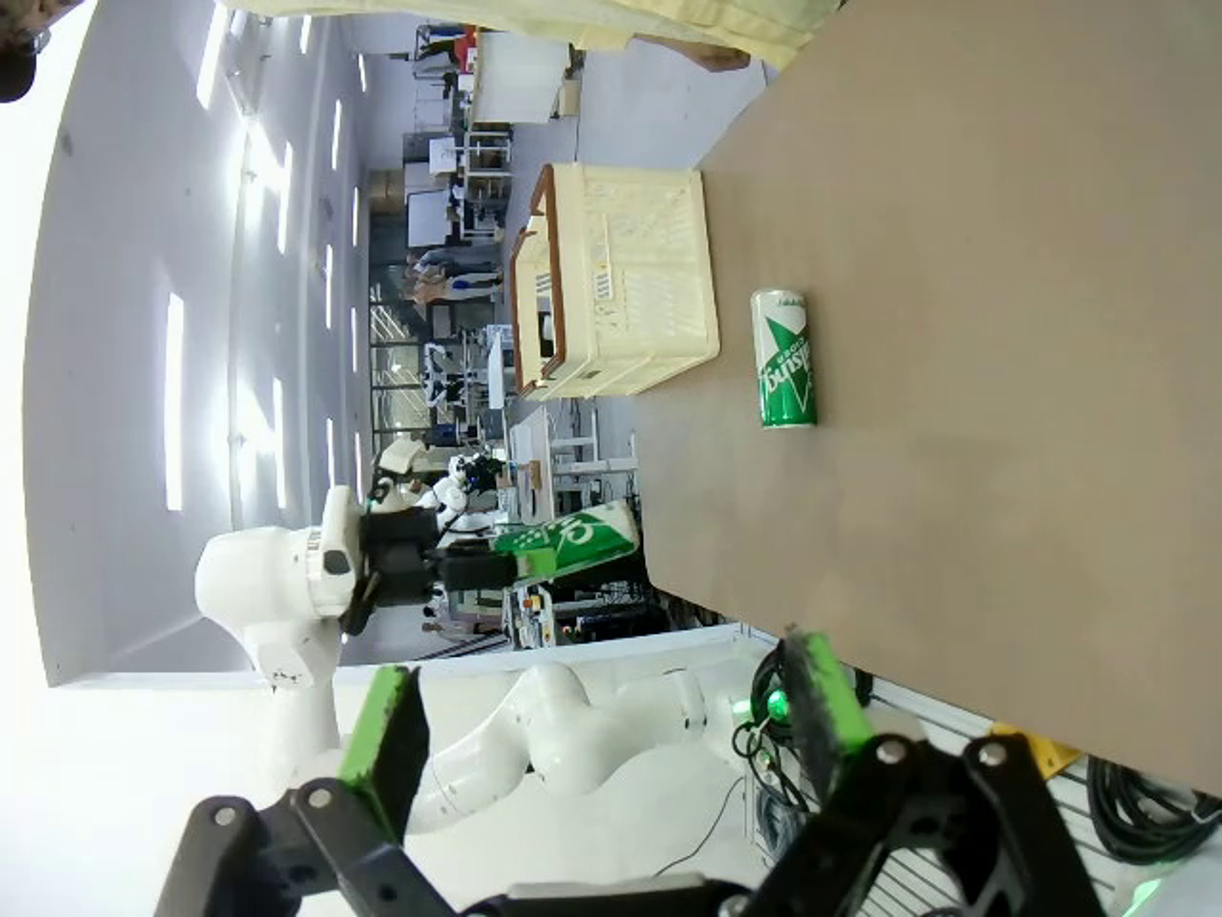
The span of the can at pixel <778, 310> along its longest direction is 12.9 cm.
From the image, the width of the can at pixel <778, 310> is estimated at 5.1 cm.
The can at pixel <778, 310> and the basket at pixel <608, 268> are 25.3 cm apart.
